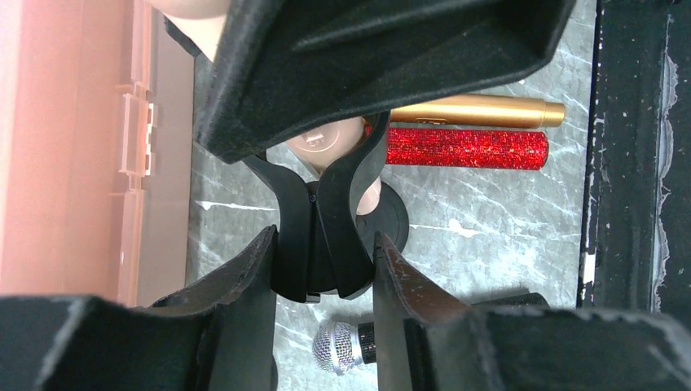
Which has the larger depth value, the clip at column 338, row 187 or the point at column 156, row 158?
point at column 156, row 158
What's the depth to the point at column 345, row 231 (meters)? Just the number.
0.122
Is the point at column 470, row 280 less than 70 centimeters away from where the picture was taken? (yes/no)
Yes
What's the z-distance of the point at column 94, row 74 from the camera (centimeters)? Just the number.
28.3
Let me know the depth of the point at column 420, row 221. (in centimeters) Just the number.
38.6
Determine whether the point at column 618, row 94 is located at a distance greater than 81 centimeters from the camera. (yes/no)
No
